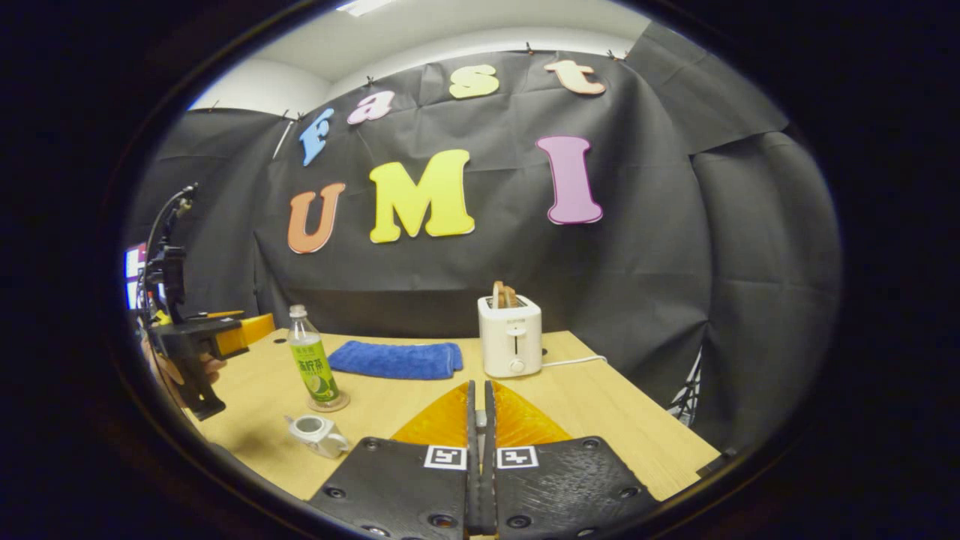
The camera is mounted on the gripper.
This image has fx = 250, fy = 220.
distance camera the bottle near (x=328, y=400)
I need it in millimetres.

around 332 millimetres

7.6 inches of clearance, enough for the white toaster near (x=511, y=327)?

yes

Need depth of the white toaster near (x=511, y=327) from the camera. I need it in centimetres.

around 43 centimetres

